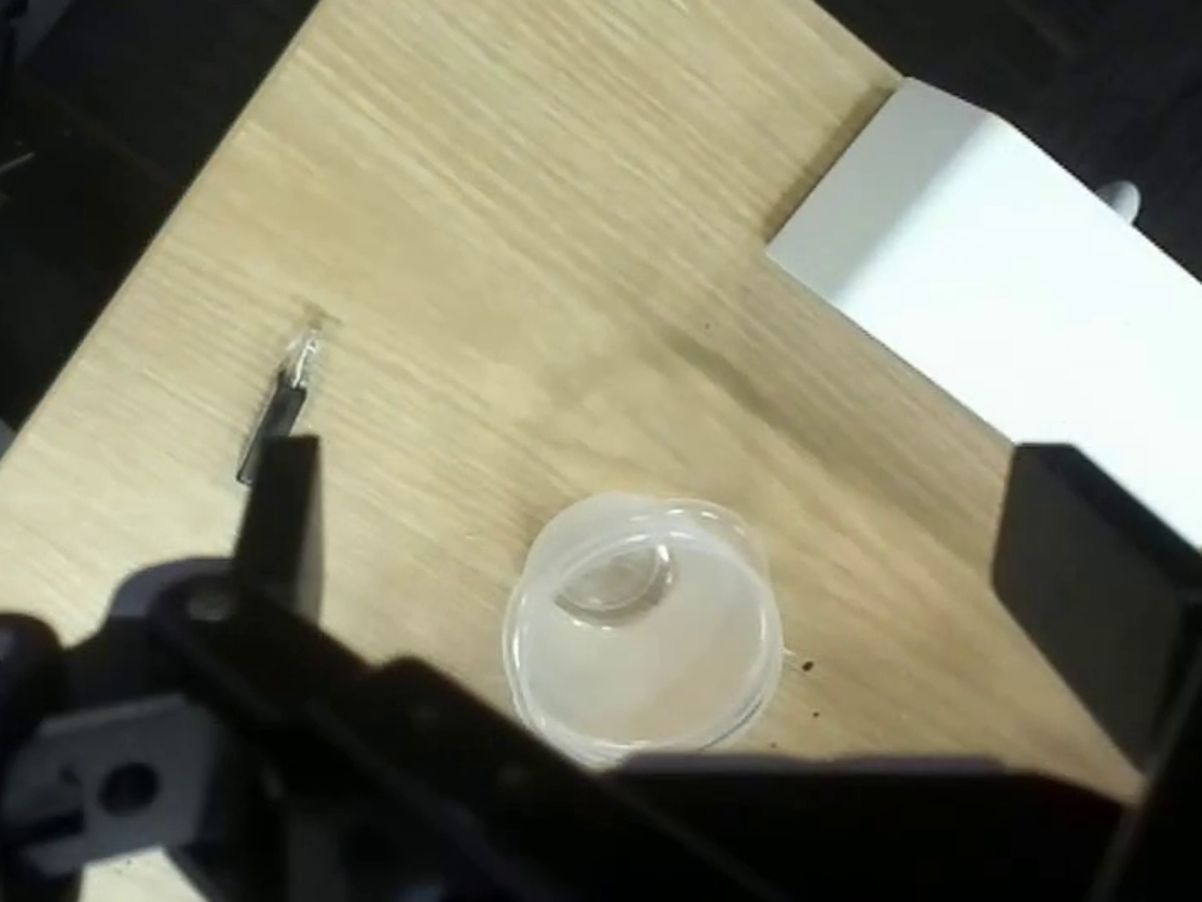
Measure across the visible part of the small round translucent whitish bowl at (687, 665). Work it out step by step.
Real size ≈ 9.5 cm
Opposite edges: (502, 647), (776, 599)
Size in the image = √((776 − 502)² + (647 − 599)²) = 278 px
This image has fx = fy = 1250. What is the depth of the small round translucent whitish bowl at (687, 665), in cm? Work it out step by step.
Distance = focal length × real size ÷ size in the image = 1250 × 9.5 ÷ 278 = 42.7 cm
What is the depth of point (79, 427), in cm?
43.4
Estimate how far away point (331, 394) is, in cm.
44.9
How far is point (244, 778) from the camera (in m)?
0.111
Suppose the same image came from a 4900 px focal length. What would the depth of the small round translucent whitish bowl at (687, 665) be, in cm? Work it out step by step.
Distance = focal length × real size ÷ size in the image = 4900 × 9.5 ÷ 278 = 167.4 cm
